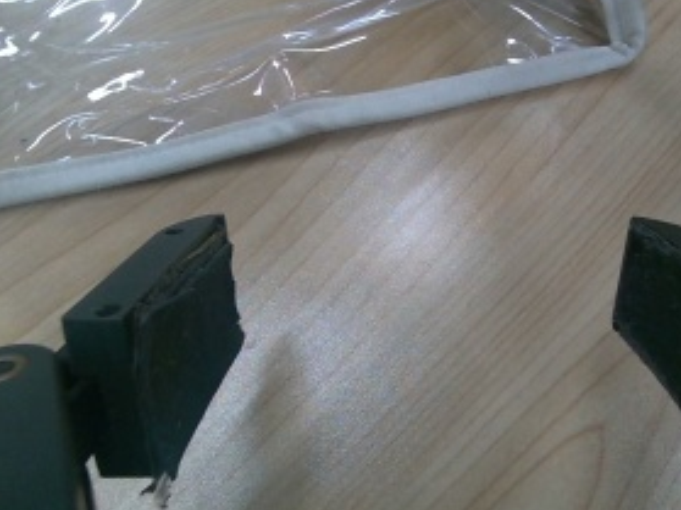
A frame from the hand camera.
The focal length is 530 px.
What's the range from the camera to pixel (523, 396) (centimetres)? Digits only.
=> 12.2
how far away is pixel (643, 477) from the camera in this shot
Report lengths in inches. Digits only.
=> 4.5
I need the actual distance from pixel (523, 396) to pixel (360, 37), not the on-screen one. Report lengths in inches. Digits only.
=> 4.7
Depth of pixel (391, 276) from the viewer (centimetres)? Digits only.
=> 13.6
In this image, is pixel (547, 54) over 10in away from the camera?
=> No.
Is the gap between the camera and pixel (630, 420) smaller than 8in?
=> Yes.
